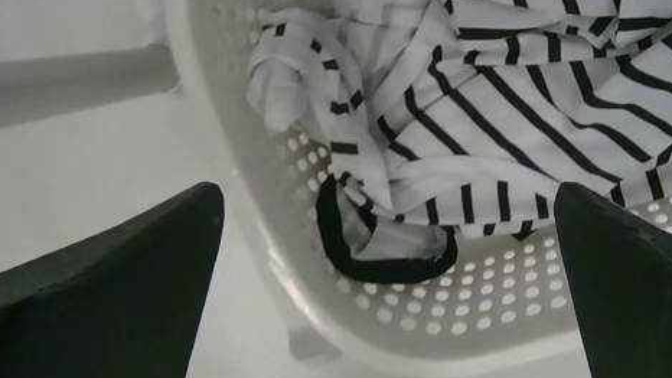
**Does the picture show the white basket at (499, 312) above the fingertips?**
No.

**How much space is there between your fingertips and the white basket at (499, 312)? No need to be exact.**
Around 14cm to the white basket.

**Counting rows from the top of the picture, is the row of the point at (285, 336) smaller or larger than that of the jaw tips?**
The row number is larger for the point at (285, 336).

